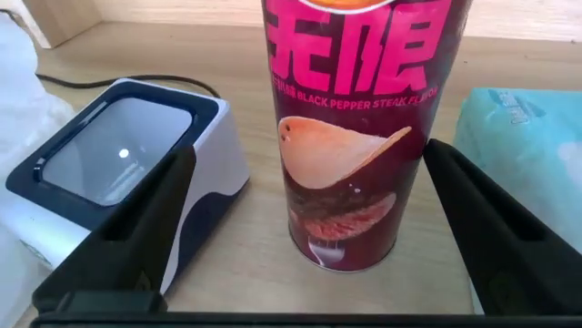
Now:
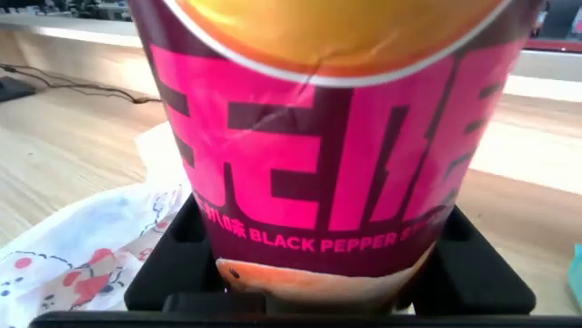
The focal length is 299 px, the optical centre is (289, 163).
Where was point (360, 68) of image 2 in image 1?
moved
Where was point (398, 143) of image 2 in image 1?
moved
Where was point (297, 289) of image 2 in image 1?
moved
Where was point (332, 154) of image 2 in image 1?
moved
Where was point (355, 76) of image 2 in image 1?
moved
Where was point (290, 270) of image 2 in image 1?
moved
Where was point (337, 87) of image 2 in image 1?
moved
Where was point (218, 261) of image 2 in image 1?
on the gripper
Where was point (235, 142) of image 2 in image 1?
moved
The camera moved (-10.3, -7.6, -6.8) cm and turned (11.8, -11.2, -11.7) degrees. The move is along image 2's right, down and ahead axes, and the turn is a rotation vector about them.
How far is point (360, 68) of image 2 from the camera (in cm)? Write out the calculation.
Match in image 1: it moved, so can't triangulate
Depth ≈ 4.3 cm
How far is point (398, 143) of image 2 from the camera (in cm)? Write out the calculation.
Match in image 1: it moved, so can't triangulate
Depth ≈ 5.0 cm
